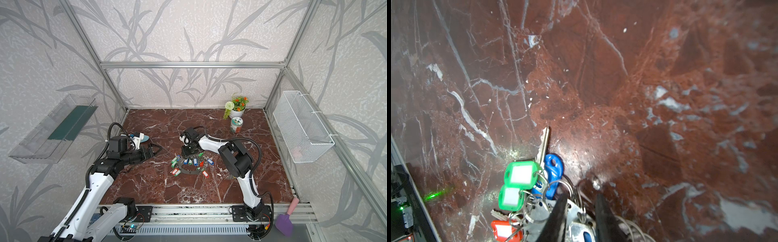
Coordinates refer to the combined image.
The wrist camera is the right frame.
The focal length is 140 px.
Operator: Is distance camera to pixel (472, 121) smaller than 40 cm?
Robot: yes
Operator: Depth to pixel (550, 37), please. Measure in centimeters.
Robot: 11.1 cm, roughly.
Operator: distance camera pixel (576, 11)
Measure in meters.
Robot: It's 0.100 m away.
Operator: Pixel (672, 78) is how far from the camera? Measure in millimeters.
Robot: It's roughly 77 mm from the lens.
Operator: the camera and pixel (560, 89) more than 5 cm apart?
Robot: yes
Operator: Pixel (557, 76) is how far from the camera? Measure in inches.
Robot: The depth is 4.4 in.
